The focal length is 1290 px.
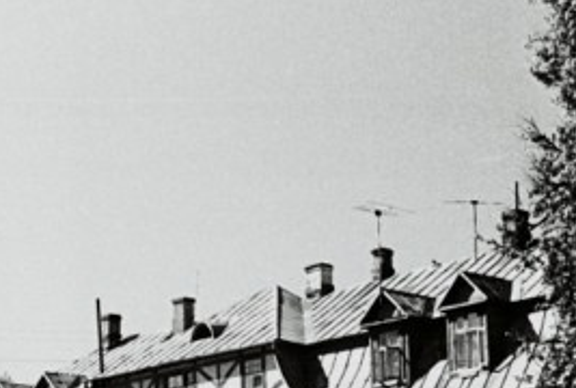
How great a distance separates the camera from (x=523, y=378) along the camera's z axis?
30.8 meters

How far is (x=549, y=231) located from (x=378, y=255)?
20.3 meters

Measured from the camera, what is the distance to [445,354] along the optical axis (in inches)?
1335

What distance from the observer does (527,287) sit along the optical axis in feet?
108

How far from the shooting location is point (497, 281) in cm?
3335

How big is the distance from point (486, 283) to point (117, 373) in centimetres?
1519

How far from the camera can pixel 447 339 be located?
33.6 metres

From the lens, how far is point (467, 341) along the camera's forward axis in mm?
33046

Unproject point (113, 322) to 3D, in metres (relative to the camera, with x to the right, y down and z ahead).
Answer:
(-6.58, 4.84, 48.43)

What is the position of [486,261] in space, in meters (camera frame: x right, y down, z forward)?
(5.60, 1.92, 36.45)

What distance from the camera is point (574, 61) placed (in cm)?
2070

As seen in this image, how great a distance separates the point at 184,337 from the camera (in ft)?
140

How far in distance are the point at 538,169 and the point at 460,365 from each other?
13197mm

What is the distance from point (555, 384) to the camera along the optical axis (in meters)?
20.0

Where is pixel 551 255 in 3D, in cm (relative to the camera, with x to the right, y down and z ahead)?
(411, 97, 2020)

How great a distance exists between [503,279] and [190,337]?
12.2 metres
